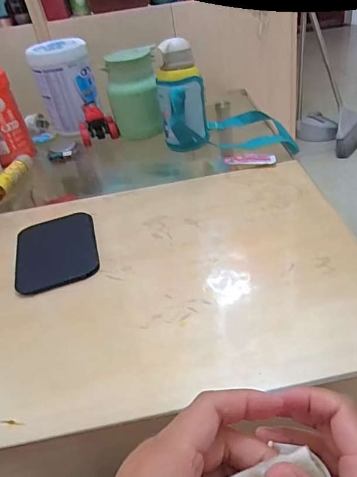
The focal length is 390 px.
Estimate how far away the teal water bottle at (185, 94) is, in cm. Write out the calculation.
Edges: (174, 37), (188, 151)
Actual span ~ 21.7 cm
Apparent span = sqrt((188 - 174)**2 + (151 - 37)**2) = 115 px
Distance from the camera = focal length * actual span / apparent span = 390 * 21.7 / 115 = 73.6 cm
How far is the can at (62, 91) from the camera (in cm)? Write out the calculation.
Edges: (51, 40), (77, 133)
Actual span ~ 22.5 cm
Apparent span = sqrt((77 - 51)**2 + (133 - 40)**2) = 97 px
Distance from the camera = focal length * actual span / apparent span = 390 * 22.5 / 97 = 90.5 cm
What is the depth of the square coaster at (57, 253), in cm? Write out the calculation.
Edges: (15, 265), (96, 242)
Actual span ~ 12.3 cm
Apparent span = sqrt((96 - 15)**2 + (265 - 242)**2) = 84 px
Distance from the camera = focal length * actual span / apparent span = 390 * 12.3 / 84 = 57.1 cm
